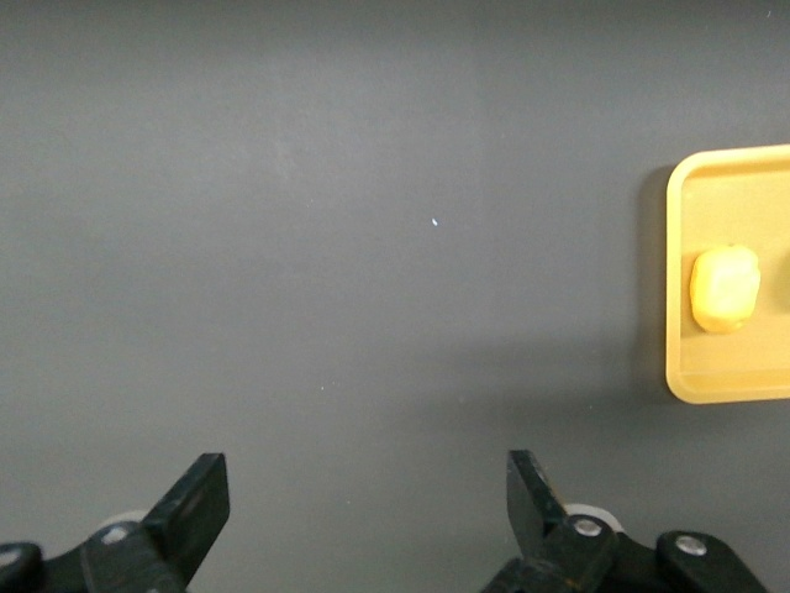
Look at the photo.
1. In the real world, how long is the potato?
About 0.090 meters
